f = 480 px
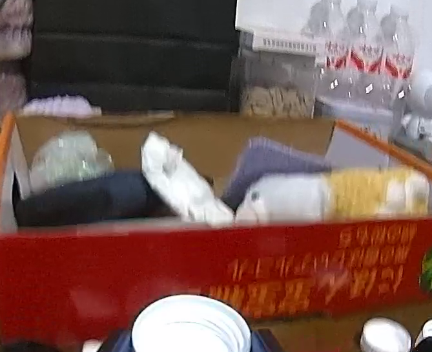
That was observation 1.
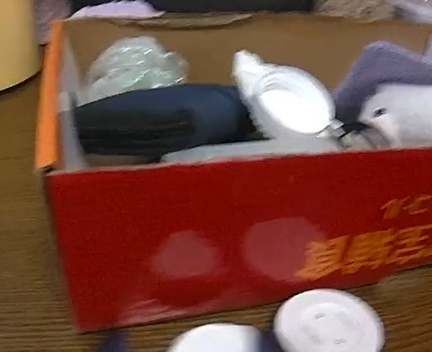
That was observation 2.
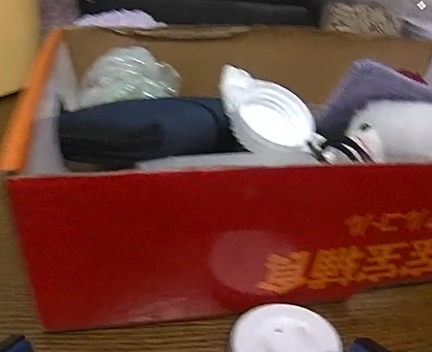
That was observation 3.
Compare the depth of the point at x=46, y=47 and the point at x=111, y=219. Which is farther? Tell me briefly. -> I'd go with the point at x=46, y=47.
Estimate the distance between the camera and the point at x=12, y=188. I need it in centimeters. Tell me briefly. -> Maybe 13.6 cm.
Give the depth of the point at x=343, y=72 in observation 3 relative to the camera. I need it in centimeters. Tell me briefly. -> Looks like 38.6 cm.
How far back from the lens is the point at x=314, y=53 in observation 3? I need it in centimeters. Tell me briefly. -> Somewhere near 37.2 cm.
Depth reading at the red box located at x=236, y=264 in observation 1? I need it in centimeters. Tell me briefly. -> Depth: 23.4 cm.
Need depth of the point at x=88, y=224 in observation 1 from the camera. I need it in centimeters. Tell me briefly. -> Approximately 26.9 cm.
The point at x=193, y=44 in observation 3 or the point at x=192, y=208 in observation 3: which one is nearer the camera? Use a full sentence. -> The point at x=192, y=208 in observation 3 is closer to the camera.
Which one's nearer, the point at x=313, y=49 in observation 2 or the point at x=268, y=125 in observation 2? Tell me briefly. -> I'd say the point at x=268, y=125 in observation 2.
